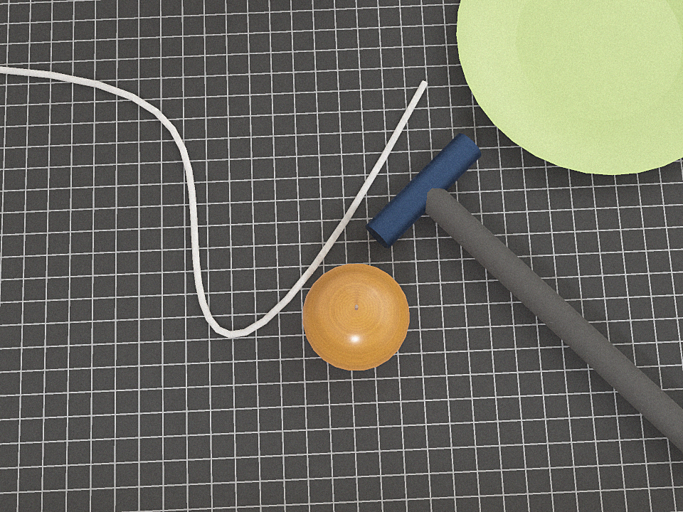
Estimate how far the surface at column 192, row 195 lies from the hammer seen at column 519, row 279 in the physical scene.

That's roughly 27.6 cm.

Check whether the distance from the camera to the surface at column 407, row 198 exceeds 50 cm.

yes

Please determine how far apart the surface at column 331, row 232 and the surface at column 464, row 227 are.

approx 10.9 cm

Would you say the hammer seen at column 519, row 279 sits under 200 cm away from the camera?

yes

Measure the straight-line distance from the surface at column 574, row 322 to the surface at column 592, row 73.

Somewhere around 22.1 cm.

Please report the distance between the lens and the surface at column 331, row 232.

Its depth is about 81.9 cm.

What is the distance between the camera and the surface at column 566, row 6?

I'd say 85.8 cm.

